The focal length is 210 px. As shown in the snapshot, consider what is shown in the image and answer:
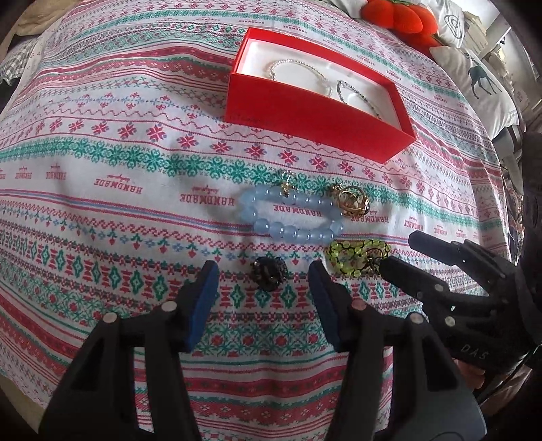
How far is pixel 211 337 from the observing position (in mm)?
109

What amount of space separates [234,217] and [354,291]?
110 mm

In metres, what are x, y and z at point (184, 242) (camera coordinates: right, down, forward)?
(-0.050, 0.019, 0.129)

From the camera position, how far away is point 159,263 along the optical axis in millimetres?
119

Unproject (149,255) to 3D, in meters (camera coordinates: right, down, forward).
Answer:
(-0.072, 0.027, 0.118)

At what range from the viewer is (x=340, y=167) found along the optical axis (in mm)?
177

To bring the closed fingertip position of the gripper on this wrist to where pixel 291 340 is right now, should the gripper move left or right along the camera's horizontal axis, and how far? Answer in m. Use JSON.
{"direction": "right", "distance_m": 0.019}

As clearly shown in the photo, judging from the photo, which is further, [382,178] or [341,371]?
[382,178]

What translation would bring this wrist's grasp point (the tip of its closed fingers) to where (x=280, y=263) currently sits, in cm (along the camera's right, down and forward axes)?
(1.3, -0.1, 0.8)

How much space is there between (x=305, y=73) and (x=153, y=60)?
0.542 ft

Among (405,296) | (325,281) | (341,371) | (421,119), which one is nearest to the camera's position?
(325,281)

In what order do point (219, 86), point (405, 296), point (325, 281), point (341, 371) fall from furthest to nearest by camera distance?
point (219, 86)
point (405, 296)
point (341, 371)
point (325, 281)

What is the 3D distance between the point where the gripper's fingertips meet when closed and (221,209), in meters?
0.049

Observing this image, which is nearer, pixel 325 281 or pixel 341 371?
pixel 325 281

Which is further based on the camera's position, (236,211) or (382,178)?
(382,178)

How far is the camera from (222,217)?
14.3cm

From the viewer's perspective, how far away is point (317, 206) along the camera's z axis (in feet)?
0.529

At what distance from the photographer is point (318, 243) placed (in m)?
0.154

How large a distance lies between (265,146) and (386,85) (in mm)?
173

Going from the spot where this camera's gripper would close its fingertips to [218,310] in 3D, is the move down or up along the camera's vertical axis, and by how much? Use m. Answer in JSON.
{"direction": "down", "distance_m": 0.026}

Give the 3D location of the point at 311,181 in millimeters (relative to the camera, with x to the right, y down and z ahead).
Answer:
(41, -26, 167)

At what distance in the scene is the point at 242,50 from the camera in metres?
0.133

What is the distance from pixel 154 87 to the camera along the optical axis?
0.147 metres

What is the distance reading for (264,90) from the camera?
133mm

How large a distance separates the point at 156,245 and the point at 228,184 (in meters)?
0.067

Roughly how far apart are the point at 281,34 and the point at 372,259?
22.4cm

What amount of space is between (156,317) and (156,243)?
6.3 cm
